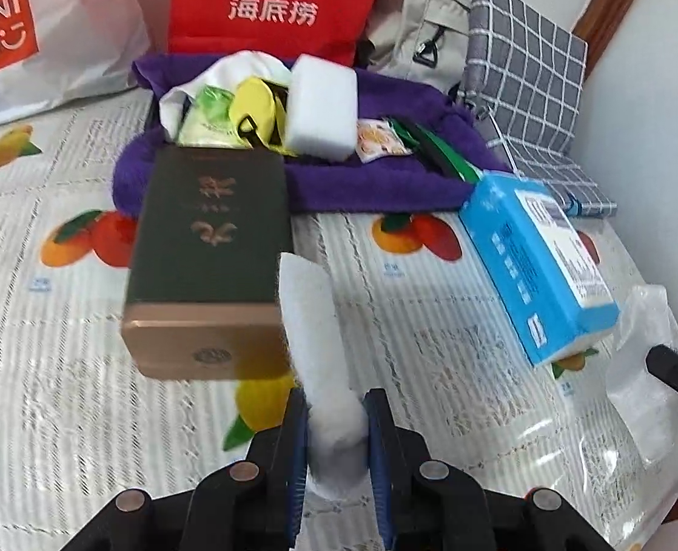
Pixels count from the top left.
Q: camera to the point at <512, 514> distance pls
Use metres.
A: 0.061 m
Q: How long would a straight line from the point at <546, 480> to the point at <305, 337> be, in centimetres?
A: 21.0 cm
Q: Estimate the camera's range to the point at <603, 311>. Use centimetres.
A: 23.6 cm
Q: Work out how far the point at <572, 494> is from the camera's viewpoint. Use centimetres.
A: 20.0 cm
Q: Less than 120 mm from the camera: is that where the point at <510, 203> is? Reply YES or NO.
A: NO
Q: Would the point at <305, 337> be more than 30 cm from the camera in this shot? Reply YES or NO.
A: NO
